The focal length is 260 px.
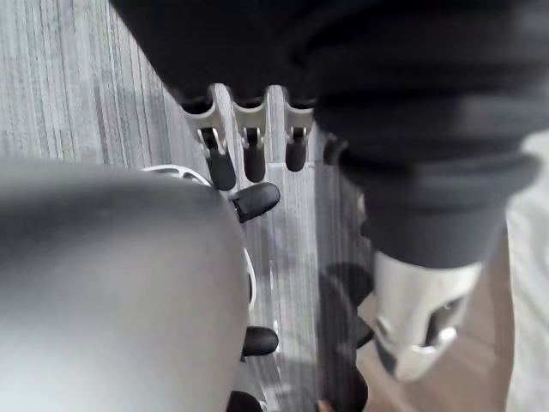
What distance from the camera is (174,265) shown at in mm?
92

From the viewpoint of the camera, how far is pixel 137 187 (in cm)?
7.8

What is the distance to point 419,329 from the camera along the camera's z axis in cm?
7.7

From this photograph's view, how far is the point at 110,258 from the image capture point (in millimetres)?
60

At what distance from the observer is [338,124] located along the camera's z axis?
6.4 cm

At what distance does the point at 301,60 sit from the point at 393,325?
7.9 centimetres

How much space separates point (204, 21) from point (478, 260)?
89 millimetres

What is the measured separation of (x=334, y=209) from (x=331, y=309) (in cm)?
26.4

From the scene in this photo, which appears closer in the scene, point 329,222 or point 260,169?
point 260,169

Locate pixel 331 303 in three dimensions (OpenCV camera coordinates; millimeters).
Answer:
(130, 236, 683)

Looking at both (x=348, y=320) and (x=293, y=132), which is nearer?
(x=293, y=132)

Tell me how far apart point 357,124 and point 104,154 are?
26.29 inches

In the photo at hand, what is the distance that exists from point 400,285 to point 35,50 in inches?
32.02

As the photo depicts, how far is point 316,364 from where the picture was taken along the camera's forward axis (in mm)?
689

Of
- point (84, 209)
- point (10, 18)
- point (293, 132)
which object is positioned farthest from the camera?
point (10, 18)

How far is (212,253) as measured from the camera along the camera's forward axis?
0.403ft

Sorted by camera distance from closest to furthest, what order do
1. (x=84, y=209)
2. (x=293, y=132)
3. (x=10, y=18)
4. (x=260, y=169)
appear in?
(x=84, y=209) → (x=293, y=132) → (x=260, y=169) → (x=10, y=18)

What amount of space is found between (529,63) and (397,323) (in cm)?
6.9

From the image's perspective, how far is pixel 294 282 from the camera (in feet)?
2.160

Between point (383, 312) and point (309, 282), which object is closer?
point (383, 312)

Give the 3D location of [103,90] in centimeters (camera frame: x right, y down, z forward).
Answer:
(-38.5, -26.4, 55.9)

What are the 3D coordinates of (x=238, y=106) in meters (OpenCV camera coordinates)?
(-0.018, -0.045, 0.109)

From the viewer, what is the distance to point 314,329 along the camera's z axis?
682 mm
